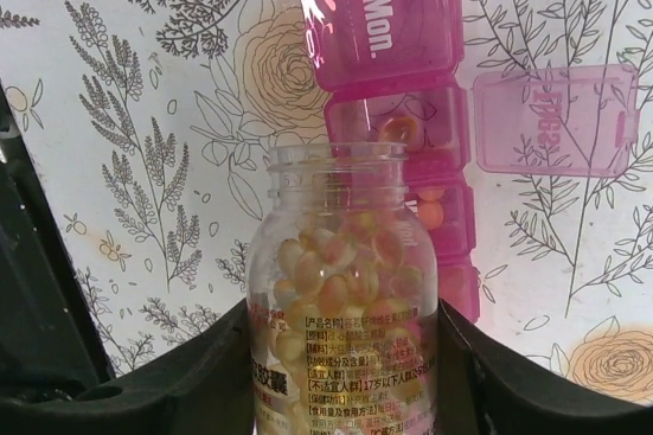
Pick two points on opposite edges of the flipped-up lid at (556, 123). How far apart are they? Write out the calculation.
Actual size ≈ 3.4 cm
Endpoints: (555, 69), (558, 175)
Apparent size = sqrt((558 - 555)^2 + (175 - 69)^2) = 106 px
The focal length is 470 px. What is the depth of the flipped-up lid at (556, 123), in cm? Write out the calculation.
Depth = focal length * actual size / apparent size = 470 * 3.4 / 106 = 15.1 cm
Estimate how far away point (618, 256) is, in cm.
16.7
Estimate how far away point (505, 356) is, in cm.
9.5
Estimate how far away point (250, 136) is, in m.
0.16
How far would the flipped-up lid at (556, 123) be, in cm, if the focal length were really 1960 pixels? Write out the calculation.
Depth = focal length * actual size / apparent size = 1960 * 3.4 / 106 = 62.9 cm
